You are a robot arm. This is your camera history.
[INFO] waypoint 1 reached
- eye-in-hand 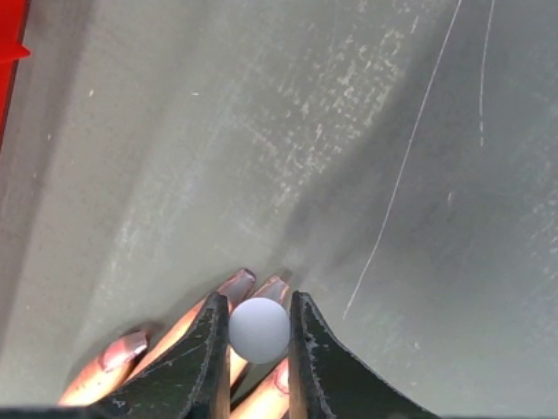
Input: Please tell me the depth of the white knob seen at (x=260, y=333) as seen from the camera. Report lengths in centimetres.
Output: 13.0 cm
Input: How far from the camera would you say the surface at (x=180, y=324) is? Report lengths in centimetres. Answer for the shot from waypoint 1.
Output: 19.2 cm
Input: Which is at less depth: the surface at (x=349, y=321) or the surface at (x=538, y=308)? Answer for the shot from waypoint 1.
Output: the surface at (x=538, y=308)
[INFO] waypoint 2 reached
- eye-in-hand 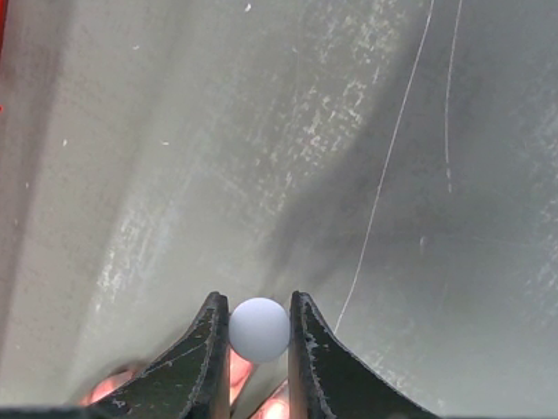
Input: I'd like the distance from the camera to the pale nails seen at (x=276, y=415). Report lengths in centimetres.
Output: 18.5 cm
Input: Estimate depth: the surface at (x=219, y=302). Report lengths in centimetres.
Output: 13.1 cm
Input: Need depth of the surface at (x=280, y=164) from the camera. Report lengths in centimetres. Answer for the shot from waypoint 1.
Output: 16.6 cm
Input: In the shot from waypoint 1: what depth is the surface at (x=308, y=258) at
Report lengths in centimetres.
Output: 17.6 cm
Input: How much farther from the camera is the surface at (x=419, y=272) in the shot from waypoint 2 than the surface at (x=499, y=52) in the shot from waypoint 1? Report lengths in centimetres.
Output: 2.2 cm
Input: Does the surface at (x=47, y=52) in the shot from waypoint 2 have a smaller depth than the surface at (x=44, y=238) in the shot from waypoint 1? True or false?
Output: true
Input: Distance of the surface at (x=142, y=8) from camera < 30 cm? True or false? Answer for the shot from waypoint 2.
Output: true
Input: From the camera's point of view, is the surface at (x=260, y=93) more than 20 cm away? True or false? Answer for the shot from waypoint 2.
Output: false
